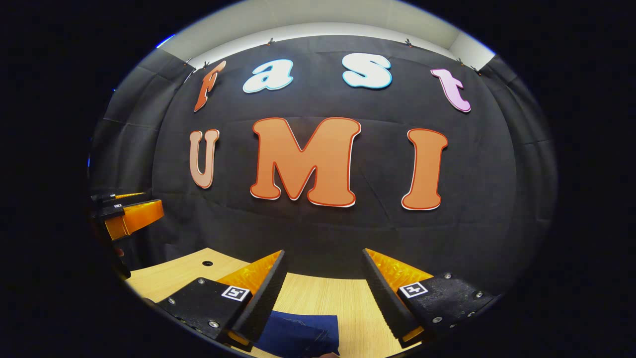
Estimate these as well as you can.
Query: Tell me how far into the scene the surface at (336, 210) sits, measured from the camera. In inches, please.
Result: 20.2 inches
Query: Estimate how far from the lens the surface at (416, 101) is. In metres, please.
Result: 0.417 metres
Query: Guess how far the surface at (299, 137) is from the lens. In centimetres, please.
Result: 49.9 centimetres
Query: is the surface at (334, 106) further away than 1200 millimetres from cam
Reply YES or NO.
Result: NO
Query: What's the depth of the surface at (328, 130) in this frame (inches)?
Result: 18.9 inches
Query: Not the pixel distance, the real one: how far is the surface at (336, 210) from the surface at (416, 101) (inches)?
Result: 20.8 inches
